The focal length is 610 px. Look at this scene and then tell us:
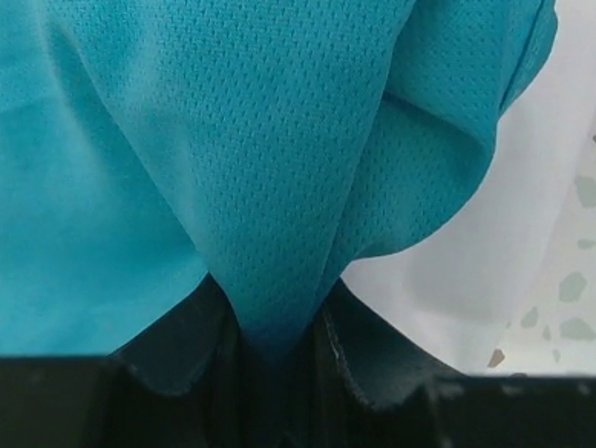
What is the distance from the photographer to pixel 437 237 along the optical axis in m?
0.258

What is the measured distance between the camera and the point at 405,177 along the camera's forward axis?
4.69 inches

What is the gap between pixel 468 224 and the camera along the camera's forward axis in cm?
25.6

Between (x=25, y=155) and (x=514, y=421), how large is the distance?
0.482 ft

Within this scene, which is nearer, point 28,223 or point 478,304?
point 28,223

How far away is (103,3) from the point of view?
108mm

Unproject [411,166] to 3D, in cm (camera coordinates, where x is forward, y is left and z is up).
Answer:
(11.9, -2.2, 1.1)

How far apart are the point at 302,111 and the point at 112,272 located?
0.090m

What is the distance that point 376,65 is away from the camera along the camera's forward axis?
0.099m

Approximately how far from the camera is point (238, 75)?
0.335 ft

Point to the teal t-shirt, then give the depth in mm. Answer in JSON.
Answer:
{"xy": [193, 66], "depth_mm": 103}

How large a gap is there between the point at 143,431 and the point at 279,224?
0.066 m

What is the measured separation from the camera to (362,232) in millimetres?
121

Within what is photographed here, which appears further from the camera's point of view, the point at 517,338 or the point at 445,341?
the point at 517,338

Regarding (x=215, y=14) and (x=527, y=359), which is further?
(x=527, y=359)

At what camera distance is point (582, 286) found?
36.5cm

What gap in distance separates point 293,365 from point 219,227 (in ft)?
0.096

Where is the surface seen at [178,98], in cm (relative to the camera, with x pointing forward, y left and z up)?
(10.6, 2.1, 2.2)
